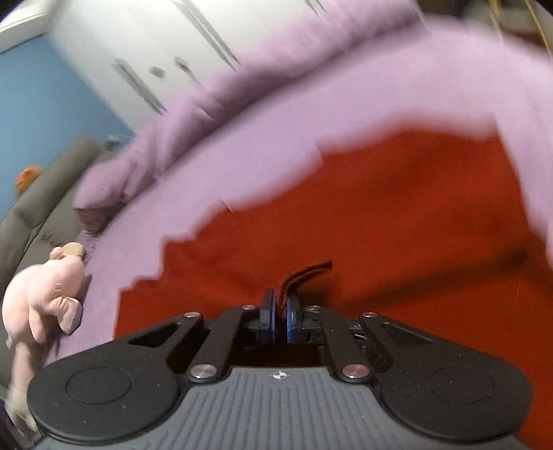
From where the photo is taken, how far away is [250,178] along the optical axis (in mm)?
422

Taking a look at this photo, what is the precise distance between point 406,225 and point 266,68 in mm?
635

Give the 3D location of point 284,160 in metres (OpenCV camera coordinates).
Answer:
(0.007, -0.116, 0.391)

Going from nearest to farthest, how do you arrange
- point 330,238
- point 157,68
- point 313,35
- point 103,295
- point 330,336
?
point 330,336, point 330,238, point 103,295, point 313,35, point 157,68

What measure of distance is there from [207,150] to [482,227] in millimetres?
718

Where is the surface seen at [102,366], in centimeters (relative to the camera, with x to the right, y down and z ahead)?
(-4.6, 3.4, 4.9)

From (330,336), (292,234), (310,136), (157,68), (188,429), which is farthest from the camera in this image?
(157,68)

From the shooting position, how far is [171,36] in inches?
58.41

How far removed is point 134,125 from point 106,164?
4.628ft

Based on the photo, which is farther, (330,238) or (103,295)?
(103,295)

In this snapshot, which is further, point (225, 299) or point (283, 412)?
point (225, 299)

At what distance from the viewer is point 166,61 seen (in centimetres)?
164.1

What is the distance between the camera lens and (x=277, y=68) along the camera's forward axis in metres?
0.607

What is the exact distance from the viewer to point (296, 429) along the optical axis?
39mm

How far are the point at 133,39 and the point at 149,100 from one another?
63.6cm

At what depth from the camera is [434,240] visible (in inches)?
6.51

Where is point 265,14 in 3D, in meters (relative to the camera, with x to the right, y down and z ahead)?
(-0.107, -1.646, 1.389)

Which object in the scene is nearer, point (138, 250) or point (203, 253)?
point (203, 253)

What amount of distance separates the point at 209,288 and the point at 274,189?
0.158 metres

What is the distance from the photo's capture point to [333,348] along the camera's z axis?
0.067 metres

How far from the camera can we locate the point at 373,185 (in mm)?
238

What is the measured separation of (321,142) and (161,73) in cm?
212.8

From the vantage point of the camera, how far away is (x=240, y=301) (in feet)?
0.766
